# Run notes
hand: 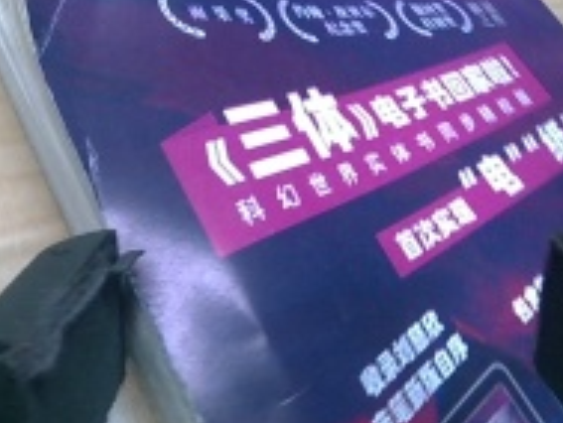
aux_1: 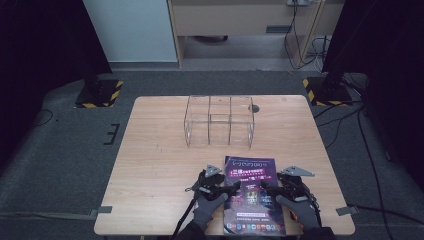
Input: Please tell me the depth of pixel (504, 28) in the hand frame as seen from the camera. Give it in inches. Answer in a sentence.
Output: I'd estimate 8.0 in.
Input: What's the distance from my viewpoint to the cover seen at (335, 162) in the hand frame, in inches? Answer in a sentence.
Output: It's about 5.3 in away.
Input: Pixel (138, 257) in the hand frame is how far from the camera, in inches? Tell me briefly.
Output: Depth: 3.6 in.
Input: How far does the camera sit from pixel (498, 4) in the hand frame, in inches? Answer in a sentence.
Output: It's 8.3 in away.
